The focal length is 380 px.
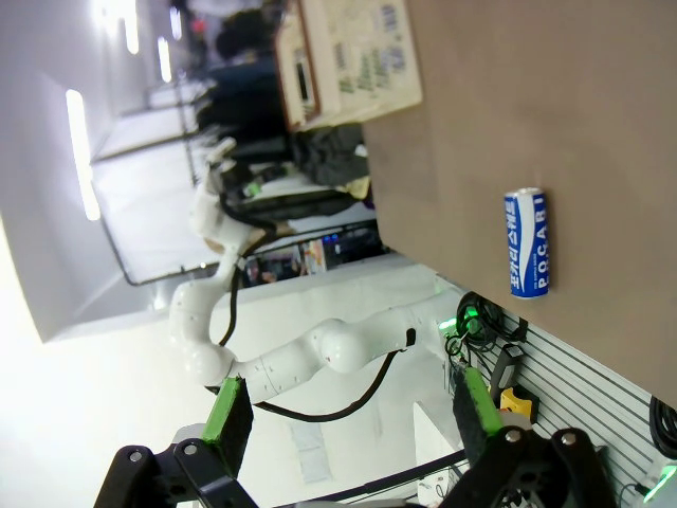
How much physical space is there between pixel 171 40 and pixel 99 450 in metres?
2.163

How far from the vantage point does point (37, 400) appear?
1439 mm

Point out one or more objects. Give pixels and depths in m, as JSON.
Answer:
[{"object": "blue can", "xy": [526, 242], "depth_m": 0.426}]

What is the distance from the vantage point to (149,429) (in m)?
1.606

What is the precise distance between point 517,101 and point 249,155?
1.475 m

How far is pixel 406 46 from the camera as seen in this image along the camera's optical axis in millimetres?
624

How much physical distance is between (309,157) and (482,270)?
1284mm

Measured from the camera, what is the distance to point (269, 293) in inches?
69.95

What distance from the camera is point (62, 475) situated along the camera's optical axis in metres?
1.534

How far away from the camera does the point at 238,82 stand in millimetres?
1681

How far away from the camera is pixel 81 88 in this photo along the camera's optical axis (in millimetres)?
1592

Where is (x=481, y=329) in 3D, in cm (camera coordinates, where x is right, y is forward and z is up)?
(33.7, 84.6, -17.0)

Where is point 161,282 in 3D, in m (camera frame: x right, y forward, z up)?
(-1.010, 2.054, -0.144)

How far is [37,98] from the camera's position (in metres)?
1.511

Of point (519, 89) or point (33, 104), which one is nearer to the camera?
point (519, 89)

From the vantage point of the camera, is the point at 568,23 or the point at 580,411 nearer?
the point at 568,23

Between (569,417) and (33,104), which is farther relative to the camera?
(33,104)

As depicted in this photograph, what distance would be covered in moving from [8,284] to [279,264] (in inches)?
64.94
